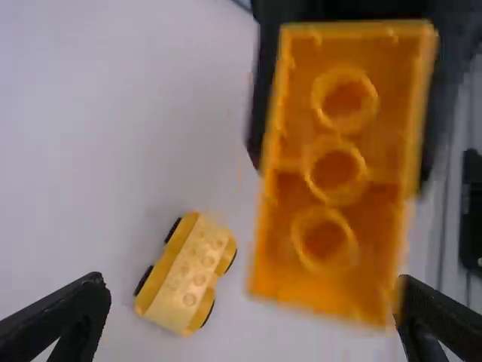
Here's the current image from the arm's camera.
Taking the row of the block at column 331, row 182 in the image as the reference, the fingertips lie below it.
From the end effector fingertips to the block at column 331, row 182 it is 4.7 centimeters.
